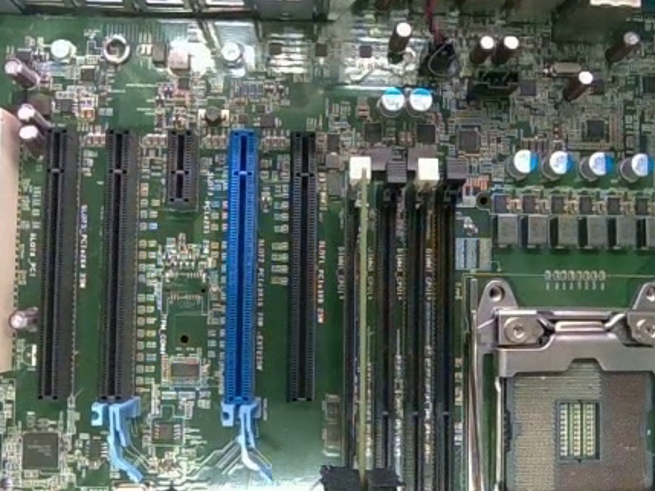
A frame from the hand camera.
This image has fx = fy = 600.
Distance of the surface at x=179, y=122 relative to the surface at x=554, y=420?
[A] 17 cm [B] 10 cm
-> A
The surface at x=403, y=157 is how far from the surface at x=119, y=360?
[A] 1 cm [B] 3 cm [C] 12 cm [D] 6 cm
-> C
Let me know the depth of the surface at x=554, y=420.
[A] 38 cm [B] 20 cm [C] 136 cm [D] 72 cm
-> B
